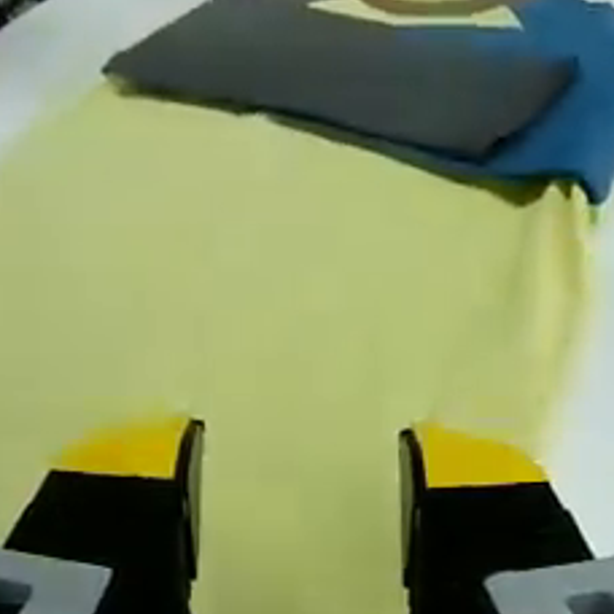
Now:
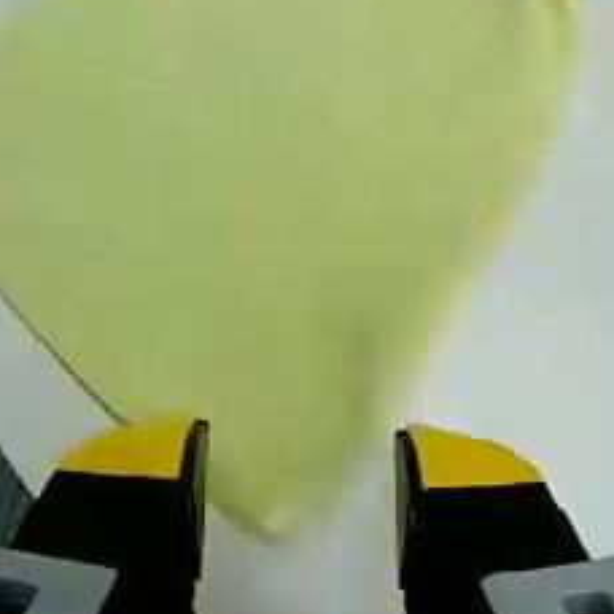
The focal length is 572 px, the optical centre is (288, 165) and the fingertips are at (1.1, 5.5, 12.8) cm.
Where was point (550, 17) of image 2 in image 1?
[557, 290]
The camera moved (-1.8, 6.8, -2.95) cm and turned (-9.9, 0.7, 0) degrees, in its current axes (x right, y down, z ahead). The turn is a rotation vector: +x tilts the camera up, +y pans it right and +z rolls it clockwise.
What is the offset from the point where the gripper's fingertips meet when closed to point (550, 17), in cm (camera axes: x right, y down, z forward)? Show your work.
Same point in image 1: (557, 290)
Lens distortion: too large to triangulate
Depth ≈ 20.1 cm
Right of the camera ≈ 10.2 cm
Down from the camera ≈ -5.8 cm
Offset = (right, down, depth) - fingertips = (10.2, -5.8, 20.1) - (1.1, 5.5, 12.8) = (9.1, -11.3, 7.3) cm
Would the fingertips close on that exact spot? no
